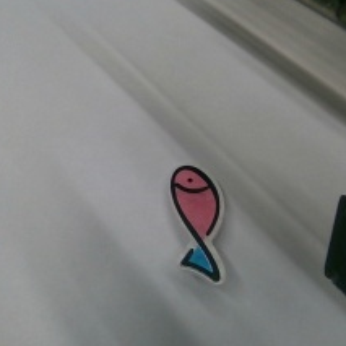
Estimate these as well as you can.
the spot at pixel 304,81 camera range = 19.0 cm
less depth (the fish near 197,221 vs the spot at pixel 202,81) = The fish near 197,221
Euclidean distance the fish near 197,221 to the spot at pixel 225,108 = 6.4 cm
distance camera to the spot at pixel 177,165 = 16.7 cm
farthest of the spot at pixel 225,108 and the spot at pixel 11,213 = The spot at pixel 225,108
depth of the spot at pixel 41,142 = 17.3 cm
3D distance between the spot at pixel 304,81 and the spot at pixel 202,81 = 5.1 cm
